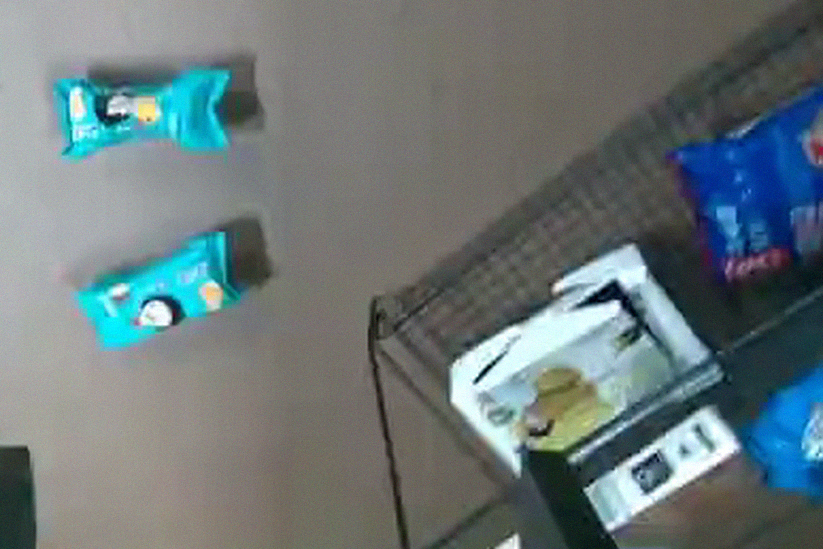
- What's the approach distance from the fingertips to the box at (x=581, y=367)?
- 14.6 inches in the pointing direction.
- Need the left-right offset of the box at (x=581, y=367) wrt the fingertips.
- It comes to 6.8 inches right.
